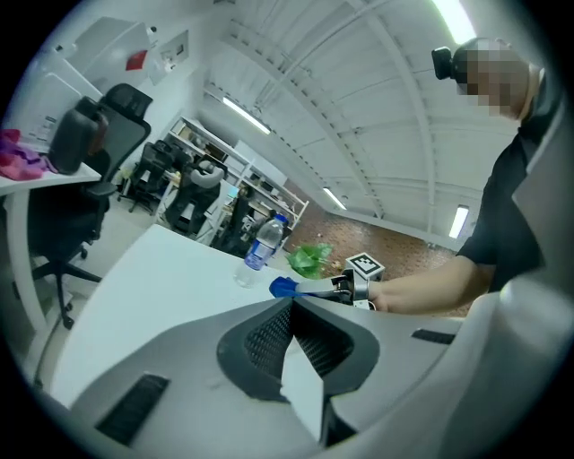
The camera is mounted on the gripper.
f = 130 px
What's the as-the-crow-flies distance from the spot at (x=284, y=288) to the spot at pixel (x=321, y=224)? Write numbers in words.
Seventeen feet
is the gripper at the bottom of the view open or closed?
Can't tell for sure from this view.
Find the depth of the spot at pixel (x=326, y=187). Write numbers in words.
Twelve feet
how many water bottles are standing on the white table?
There is one water bottle on the table.
Q: distance between the spot at pixel (x=316, y=183) and the spot at pixel (x=237, y=234)? Write numbers in words.
Eleven feet
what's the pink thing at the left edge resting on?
A white desk.
From where this photo was taken, how far away is the spot at pixel (x=237, y=234)? Write numbers in words.
Four feet
